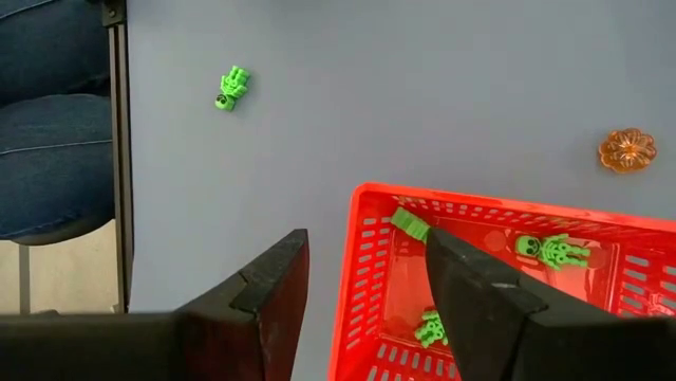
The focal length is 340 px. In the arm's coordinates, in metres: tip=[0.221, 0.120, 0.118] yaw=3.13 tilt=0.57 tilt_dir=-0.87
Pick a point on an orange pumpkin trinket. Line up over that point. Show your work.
Orange pumpkin trinket: pixel (625, 149)
Going straight down, the gripper lands at: (419, 231)
Error right in the picture ≈ 0.103 m
Error up in the picture ≈ 0.044 m
Picture right, in the arm's axes = (cos(yaw), sin(yaw)) = (cos(3.13), sin(3.13)) = (-1.000, 0.012)
Picture up, in the arm's axes = (-sin(yaw), cos(yaw)) = (-0.012, -1.000)
Move = error right × picture right + error up × picture up = 0.103 × (-1.000, 0.012) + 0.044 × (-0.012, -1.000) = (-0.104, -0.043) m
Goal = tip + move = (0.221, 0.120) + (-0.104, -0.043) = (0.117, 0.077) m
Distance to move = √((-0.104)² + (-0.043)²) = 0.113 m
Already lined up (within 0.02 m)? 0.113 ≥ 0.02, so no
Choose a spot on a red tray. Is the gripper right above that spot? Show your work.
Red tray: pixel (494, 237)
Going straight down, the gripper lands at: (419, 231)
Error right in the picture ≈ 0.040 m
Error up in the picture ≈ -0.004 m
Picture right, in the arm's axes = (cos(yaw), sin(yaw)) = (cos(3.13), sin(3.13)) = (-1.000, 0.012)
Picture up, in the arm's axes = (-sin(yaw), cos(yaw)) = (-0.012, -1.000)
Move = error right × picture right + error up × picture up = 0.040 × (-1.000, 0.012) + (-0.004) × (-0.012, -1.000) = (-0.040, 0.004) m
Goal = tip + move = (0.221, 0.120) + (-0.040, 0.004) = (0.181, 0.124) m
Distance to move = √((-0.040)² + 0.004²) = 0.040 m
Lined up (within 0.02 m)? 0.040 ≥ 0.02, so no
